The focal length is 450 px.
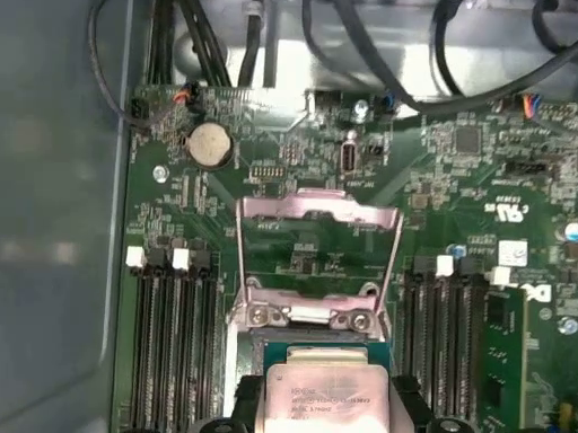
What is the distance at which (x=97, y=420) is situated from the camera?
201 mm

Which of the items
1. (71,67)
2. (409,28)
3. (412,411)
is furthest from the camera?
(409,28)

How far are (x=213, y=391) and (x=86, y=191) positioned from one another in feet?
0.346

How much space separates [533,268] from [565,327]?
30mm

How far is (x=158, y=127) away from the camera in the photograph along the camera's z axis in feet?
0.721

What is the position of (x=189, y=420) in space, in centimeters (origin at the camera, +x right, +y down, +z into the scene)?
(-4.6, 9.4, 20.5)

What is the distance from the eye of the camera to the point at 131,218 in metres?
0.216

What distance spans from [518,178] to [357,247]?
0.275 ft

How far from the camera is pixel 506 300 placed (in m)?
0.182

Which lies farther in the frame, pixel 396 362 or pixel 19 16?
pixel 396 362

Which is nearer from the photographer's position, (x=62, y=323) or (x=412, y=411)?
(x=412, y=411)

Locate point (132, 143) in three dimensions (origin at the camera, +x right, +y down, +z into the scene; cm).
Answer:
(-7.5, -3.5, 21.9)

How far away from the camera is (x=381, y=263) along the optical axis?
0.209 m

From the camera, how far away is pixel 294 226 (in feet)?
0.696

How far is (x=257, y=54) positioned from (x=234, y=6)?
0.101 feet

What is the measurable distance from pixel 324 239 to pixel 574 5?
0.596ft

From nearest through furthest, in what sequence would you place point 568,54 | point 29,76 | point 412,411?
point 412,411 → point 29,76 → point 568,54

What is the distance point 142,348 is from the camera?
209 mm

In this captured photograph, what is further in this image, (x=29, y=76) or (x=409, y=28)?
(x=409, y=28)

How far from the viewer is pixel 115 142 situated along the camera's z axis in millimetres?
210

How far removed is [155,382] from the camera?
0.681 ft

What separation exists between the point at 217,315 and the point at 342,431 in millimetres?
82

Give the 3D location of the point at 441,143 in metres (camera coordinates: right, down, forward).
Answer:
(0.073, -0.035, 0.212)
